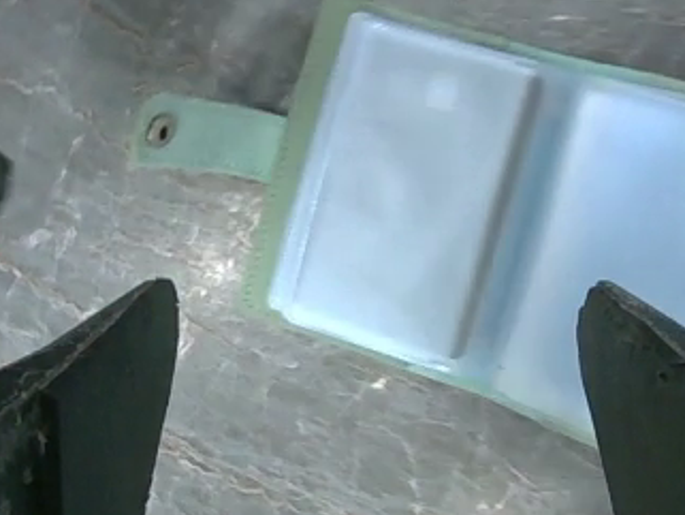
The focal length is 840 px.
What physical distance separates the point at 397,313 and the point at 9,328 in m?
0.140

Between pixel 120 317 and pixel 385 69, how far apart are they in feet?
0.462

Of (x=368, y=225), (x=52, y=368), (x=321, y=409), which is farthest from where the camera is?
(x=321, y=409)

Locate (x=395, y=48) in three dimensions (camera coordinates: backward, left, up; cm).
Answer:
(-24.2, -1.6, 6.2)

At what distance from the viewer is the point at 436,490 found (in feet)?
0.865

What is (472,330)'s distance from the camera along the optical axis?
0.245 metres

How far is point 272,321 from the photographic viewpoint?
10.71 inches

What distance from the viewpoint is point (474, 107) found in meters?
0.237

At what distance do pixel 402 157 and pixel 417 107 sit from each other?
0.015 metres

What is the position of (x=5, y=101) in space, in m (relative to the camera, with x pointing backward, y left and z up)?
(-0.288, 0.115, 0.054)

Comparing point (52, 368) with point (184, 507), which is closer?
point (52, 368)

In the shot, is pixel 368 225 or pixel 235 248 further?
pixel 235 248

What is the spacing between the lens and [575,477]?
0.828ft

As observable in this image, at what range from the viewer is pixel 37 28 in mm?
282

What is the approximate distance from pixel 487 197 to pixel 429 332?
4.3 cm

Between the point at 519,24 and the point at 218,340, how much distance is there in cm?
13.8

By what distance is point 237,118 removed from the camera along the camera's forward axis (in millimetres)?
263

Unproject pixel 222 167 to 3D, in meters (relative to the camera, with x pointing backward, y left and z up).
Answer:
(-0.268, 0.038, 0.029)

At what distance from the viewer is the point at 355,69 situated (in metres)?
0.246

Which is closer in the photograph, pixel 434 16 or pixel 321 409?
pixel 434 16

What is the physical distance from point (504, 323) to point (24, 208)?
0.167 metres

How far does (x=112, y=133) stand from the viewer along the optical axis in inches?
11.00

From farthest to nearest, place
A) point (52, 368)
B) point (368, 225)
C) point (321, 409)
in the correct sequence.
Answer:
1. point (321, 409)
2. point (368, 225)
3. point (52, 368)
